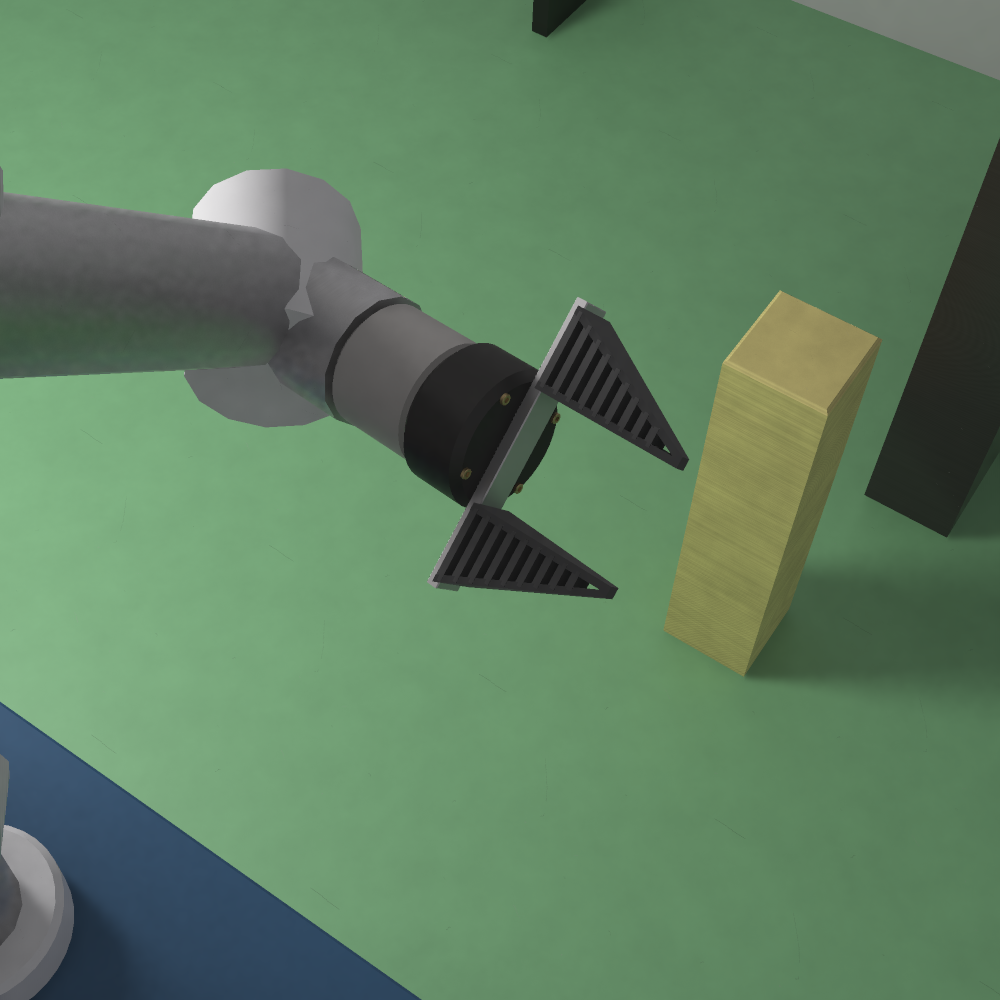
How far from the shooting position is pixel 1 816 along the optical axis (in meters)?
0.767

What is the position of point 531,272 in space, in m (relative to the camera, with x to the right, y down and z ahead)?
(0.047, -0.339, 2.223)

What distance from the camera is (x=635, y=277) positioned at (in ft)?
7.292

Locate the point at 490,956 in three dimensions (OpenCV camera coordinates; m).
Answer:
(-0.010, 0.496, 1.621)

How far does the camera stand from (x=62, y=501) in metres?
1.959

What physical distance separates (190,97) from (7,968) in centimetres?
187.7

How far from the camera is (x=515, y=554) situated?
599mm

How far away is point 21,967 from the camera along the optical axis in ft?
2.664

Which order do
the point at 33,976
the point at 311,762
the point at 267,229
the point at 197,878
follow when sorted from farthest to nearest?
the point at 311,762, the point at 197,878, the point at 33,976, the point at 267,229

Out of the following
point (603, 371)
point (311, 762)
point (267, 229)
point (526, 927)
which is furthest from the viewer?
point (311, 762)

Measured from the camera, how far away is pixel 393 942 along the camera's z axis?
1.627 meters

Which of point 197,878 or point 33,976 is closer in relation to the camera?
point 33,976

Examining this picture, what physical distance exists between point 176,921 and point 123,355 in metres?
0.442

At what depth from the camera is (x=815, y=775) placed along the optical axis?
1.756 meters

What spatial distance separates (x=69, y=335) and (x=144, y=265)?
4.9 cm

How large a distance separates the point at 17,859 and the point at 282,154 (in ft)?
5.547

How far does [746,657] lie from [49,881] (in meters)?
1.099

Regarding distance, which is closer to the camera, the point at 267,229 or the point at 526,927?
the point at 267,229

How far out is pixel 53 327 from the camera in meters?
0.488

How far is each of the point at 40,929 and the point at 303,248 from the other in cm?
41.9

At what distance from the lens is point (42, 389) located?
2069 mm

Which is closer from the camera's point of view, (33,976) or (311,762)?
(33,976)

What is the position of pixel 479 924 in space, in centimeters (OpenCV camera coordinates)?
(-2.3, 46.7, 164.1)
